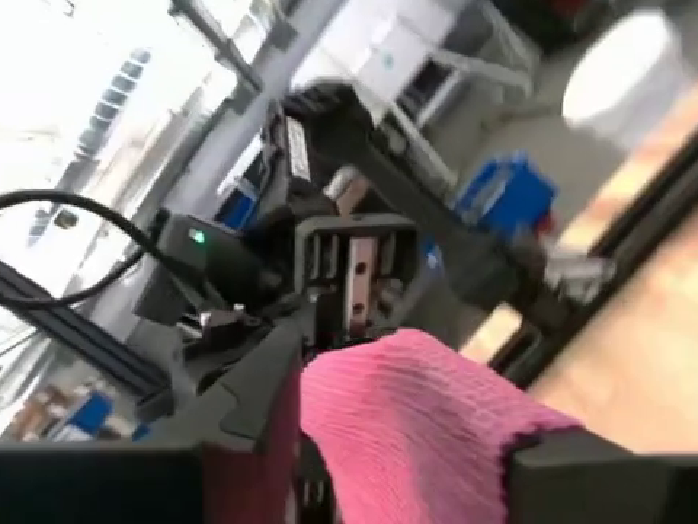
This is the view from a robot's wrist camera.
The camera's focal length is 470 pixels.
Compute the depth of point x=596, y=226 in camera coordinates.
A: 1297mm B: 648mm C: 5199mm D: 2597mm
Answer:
B: 648mm
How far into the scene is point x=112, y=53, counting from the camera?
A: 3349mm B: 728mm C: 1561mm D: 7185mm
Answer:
A: 3349mm
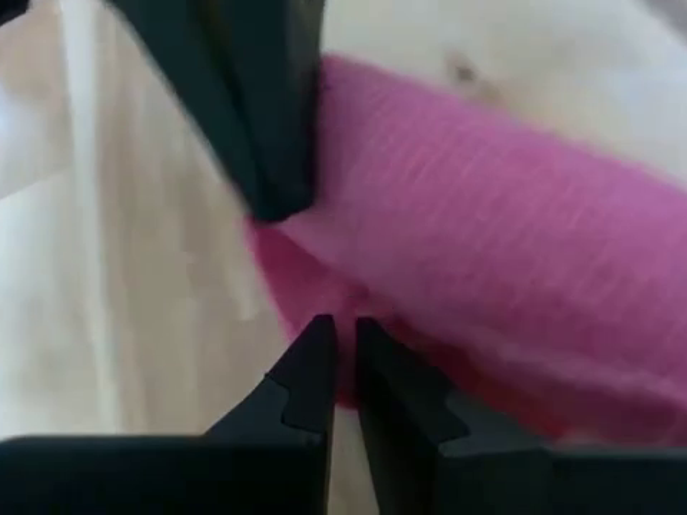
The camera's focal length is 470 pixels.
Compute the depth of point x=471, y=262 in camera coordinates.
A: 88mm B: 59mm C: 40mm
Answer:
A: 88mm
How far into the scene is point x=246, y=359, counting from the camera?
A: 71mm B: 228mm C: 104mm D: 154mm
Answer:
C: 104mm
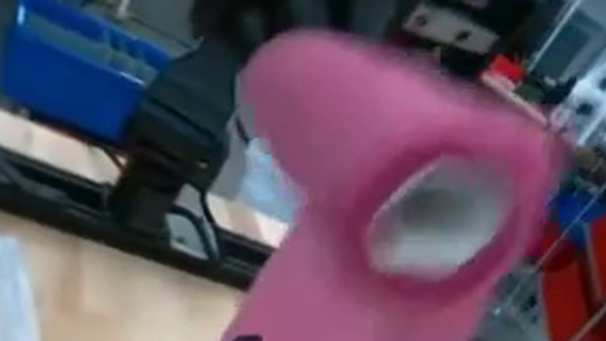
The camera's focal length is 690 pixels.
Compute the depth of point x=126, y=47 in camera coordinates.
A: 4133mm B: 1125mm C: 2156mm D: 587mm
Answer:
C: 2156mm
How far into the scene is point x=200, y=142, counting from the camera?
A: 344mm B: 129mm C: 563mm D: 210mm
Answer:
C: 563mm
